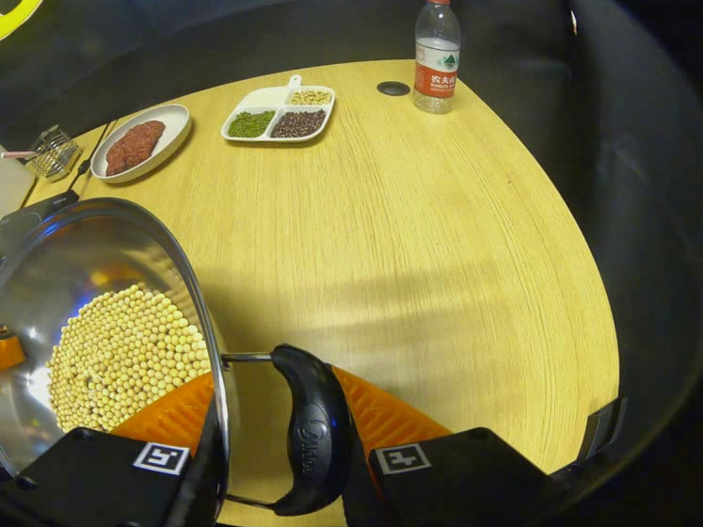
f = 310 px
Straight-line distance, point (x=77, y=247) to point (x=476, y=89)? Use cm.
Approximately 77.7 cm.
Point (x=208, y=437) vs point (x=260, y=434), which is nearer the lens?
Point (x=208, y=437), by the look of it.
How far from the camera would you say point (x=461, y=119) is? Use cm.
Around 38.4 cm.
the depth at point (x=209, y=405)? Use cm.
Point (x=209, y=405) sits about 9.3 cm away.
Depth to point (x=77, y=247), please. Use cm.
15.5 cm from the camera.
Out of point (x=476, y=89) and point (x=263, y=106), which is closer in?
Pretty sure it's point (x=263, y=106).
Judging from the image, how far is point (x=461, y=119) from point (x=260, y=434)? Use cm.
49.5 cm
